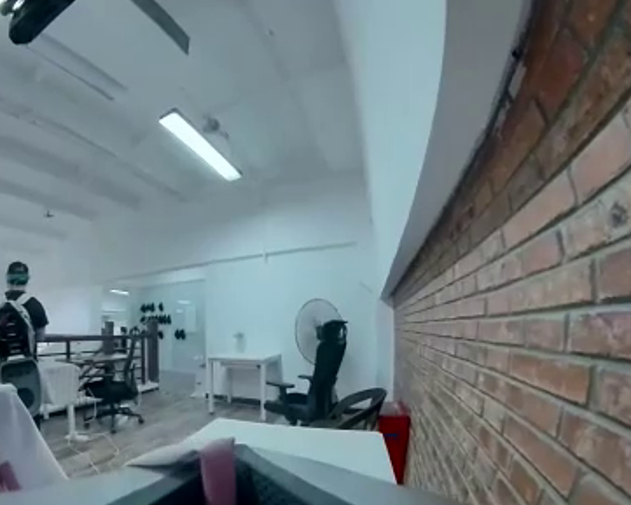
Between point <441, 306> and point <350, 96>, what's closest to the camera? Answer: point <441, 306>
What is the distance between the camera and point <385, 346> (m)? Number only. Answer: 3.09
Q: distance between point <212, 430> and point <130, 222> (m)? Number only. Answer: 5.18
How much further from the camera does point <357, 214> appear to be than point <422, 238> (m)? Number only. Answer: 2.53
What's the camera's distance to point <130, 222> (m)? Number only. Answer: 4.50
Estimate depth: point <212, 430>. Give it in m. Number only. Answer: 0.71
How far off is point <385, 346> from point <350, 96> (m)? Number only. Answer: 2.64
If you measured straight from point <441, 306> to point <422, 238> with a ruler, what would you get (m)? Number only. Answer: 0.27
